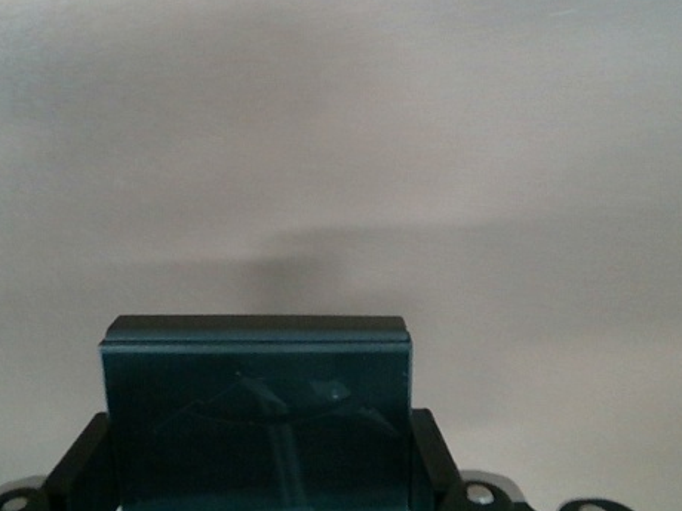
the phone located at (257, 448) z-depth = 5 in
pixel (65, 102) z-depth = 7 in
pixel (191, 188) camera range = 7 in
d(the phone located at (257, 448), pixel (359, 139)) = 4 in
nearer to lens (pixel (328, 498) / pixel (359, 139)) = Pixel (328, 498)
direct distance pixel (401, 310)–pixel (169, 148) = 4 in
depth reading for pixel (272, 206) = 7 in
